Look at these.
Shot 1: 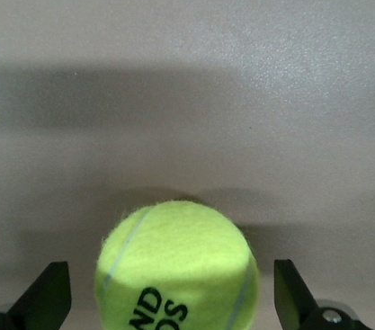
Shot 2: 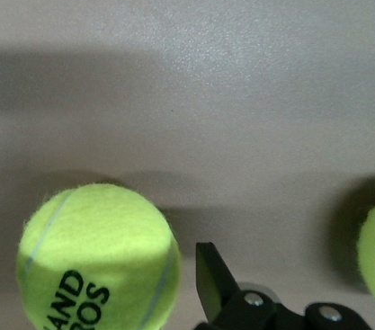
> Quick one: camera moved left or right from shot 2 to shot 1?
Left
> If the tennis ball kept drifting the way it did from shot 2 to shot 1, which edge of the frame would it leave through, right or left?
Right
